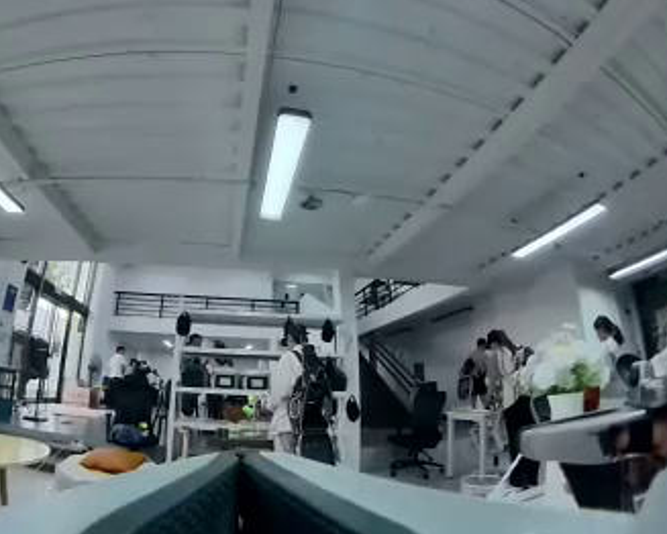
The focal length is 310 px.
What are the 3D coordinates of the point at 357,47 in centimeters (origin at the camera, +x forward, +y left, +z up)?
(174.6, -21.2, 132.4)

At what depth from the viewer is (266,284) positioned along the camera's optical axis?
474.0 cm

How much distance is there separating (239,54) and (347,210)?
2.06 metres

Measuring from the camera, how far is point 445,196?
3.13 metres

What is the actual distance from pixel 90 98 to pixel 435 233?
150.94 inches

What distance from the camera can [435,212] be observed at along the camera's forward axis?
335.5 centimetres

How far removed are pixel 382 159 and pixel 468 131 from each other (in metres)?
0.74

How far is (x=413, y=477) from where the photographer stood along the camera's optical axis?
11.071 feet

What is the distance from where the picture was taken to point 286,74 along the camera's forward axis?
1855mm

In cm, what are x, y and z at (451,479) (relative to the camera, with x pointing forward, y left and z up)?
(331.1, -158.1, -249.2)

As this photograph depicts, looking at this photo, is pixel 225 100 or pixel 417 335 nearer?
pixel 225 100

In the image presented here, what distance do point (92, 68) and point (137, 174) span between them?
1132mm

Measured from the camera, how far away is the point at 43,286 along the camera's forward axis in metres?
3.16

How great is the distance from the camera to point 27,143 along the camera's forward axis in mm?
1696

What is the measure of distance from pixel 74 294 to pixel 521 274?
23.139 ft

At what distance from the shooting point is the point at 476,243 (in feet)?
14.12

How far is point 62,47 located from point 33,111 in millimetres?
667

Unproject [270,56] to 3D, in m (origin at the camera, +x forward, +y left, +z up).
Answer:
(1.709, 0.313, 1.306)

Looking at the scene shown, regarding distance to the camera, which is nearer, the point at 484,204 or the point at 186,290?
the point at 484,204

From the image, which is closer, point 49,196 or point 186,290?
point 49,196

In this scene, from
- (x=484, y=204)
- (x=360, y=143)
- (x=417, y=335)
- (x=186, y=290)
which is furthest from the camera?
(x=417, y=335)

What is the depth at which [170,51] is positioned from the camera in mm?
1503

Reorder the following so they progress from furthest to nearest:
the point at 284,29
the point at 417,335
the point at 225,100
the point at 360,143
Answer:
the point at 417,335
the point at 360,143
the point at 225,100
the point at 284,29
